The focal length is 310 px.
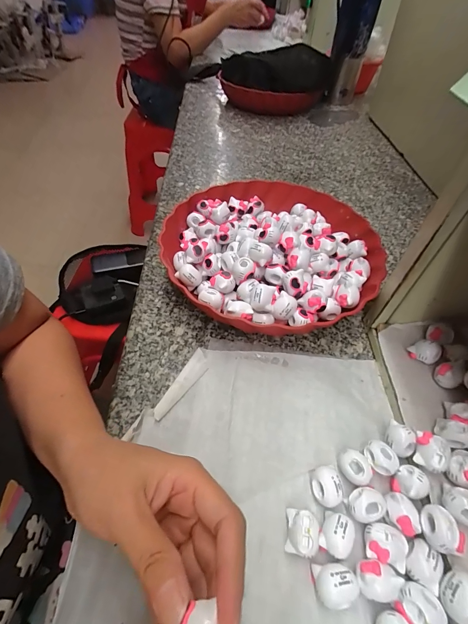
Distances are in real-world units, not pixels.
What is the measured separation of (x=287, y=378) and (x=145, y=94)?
1399 millimetres

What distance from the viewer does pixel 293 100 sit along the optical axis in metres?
0.687

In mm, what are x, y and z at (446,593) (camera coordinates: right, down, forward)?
(123, 163, 177)

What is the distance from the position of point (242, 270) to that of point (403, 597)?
10.21 inches

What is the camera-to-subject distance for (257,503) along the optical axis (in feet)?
0.723

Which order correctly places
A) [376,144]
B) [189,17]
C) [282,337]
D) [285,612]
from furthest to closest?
[189,17]
[376,144]
[282,337]
[285,612]

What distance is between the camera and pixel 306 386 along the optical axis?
0.905 ft

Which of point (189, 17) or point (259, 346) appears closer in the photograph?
point (259, 346)

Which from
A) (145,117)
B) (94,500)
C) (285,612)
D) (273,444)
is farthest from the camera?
(145,117)

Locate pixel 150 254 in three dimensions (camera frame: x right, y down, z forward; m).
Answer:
(-0.107, -0.073, 0.390)

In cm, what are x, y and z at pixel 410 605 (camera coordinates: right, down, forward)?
(10.3, 17.1, 17.9)

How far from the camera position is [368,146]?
0.624 meters

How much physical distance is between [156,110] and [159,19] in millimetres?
298

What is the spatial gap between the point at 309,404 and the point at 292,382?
0.077ft

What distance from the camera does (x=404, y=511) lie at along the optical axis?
208 millimetres

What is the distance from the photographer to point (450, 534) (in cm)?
19.0

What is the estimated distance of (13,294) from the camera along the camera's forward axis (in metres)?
0.257

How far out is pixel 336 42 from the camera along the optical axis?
677 mm

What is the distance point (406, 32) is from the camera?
0.635 metres

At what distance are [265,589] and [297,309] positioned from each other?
0.684 ft

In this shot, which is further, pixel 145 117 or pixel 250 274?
pixel 145 117

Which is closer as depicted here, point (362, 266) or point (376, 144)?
point (362, 266)

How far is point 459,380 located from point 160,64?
53.83 inches
